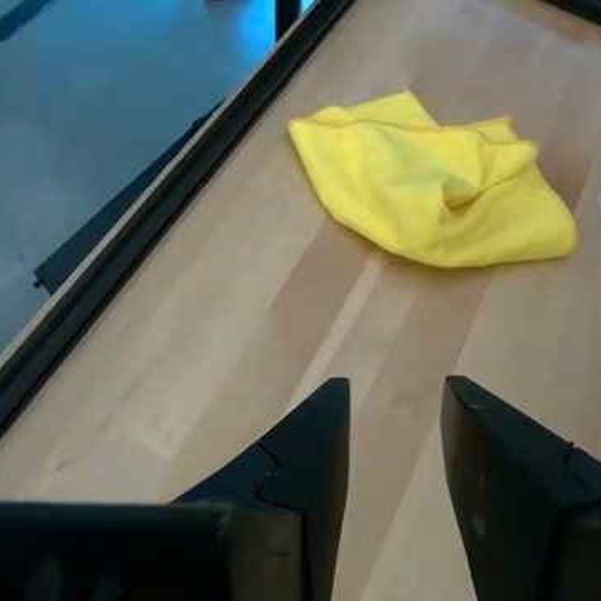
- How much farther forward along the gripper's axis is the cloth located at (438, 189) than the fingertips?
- 303 mm.
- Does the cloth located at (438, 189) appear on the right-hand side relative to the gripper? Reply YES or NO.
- YES.
